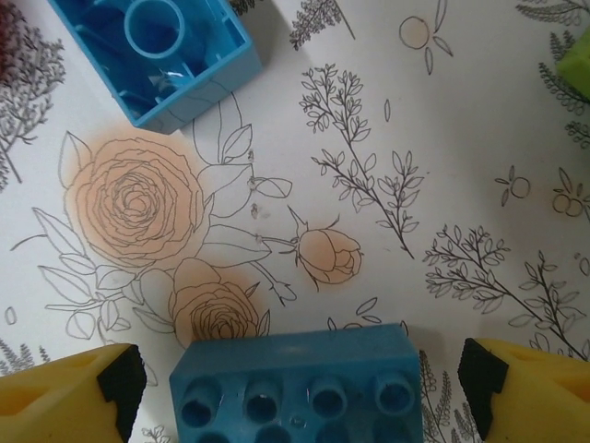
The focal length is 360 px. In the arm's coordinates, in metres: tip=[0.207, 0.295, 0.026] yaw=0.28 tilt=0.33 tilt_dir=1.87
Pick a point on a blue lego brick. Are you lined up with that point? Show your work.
Blue lego brick: at (326, 387)
Where the gripper would land: (302, 358)
Gap right in the picture: about 0.007 m
Gap up in the picture: about -0.006 m
Picture right, in the arm's axes = (cos(yaw), sin(yaw)) = (cos(0.28), sin(0.28)) = (0.961, 0.276)
Picture up, in the arm's axes = (-sin(yaw), cos(yaw)) = (-0.276, 0.961)
Move = gap right * picture right + gap up * picture up = 0.007 * (0.961, 0.276) + (-0.006) * (-0.276, 0.961) = (0.008, -0.004) m
Goal = tip + move = (0.207, 0.295) + (0.008, -0.004) = (0.215, 0.291) m
Length of the move = sqrt(0.008^2 + (-0.004)^2) = 0.009 m
Lined up (within 0.02 m)? 0.009 < 0.02, so yes
